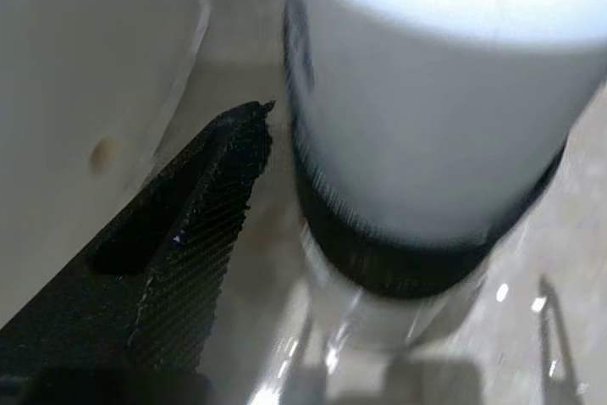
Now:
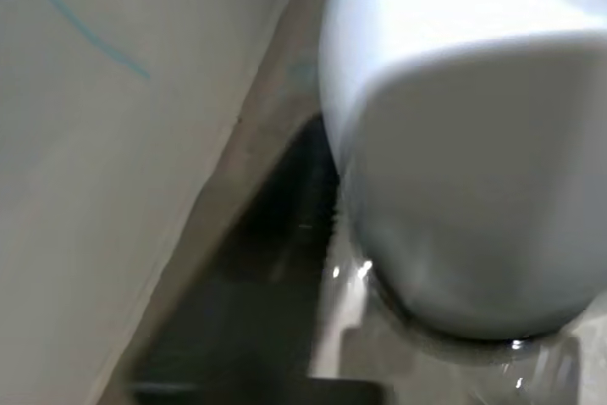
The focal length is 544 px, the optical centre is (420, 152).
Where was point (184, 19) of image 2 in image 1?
out of view
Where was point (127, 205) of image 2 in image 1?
out of view
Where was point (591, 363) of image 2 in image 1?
out of view
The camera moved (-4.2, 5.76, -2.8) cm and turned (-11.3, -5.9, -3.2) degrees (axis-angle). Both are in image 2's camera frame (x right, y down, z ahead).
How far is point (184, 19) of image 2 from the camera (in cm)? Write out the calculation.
In image 1: out of view, so can't triangulate
Depth ≈ 22.0 cm
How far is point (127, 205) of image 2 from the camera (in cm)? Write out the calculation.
In image 1: out of view, so can't triangulate
Depth ≈ 22.1 cm
